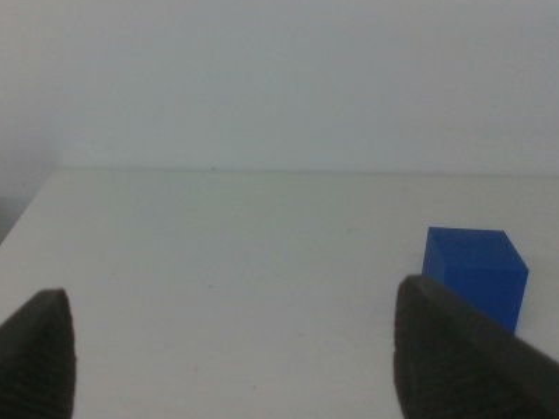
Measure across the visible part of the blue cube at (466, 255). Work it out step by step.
Actual span ~ 7.1 cm
Endpoints: (428, 229), (523, 294)
Span in pixels = sqrt((523 - 428)**2 + (294 - 229)**2) = 115 px
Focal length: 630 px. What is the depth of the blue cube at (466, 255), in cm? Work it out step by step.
Depth = focal length * actual span / span in pixels = 630 * 7.1 / 115 = 38.9 cm
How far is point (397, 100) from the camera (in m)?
0.627
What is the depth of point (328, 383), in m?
0.380
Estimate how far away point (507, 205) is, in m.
0.593
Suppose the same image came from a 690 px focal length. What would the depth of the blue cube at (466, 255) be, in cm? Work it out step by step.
Depth = focal length * actual span / span in pixels = 690 * 7.1 / 115 = 42.6 cm
